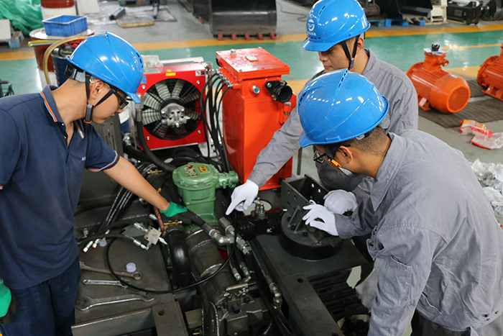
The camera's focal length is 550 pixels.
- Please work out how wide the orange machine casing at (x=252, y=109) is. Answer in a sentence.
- The orange machine casing at (x=252, y=109) measures 33 cm across.
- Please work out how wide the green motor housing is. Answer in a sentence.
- The green motor housing measures 25 cm across.
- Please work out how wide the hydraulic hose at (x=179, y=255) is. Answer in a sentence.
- The hydraulic hose at (x=179, y=255) measures 6 cm across.
